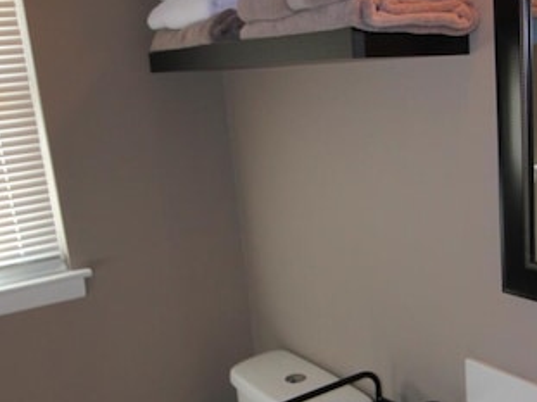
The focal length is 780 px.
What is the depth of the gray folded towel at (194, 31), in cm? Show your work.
Edges: (149, 48), (238, 21)
Actual span ≈ 22.0 cm
Span in pixels = √((238 − 149)² + (48 − 21)²) = 93 px
Depth = focal length × actual span ÷ span in pixels = 780 × 22.0 ÷ 93 = 184.5 cm
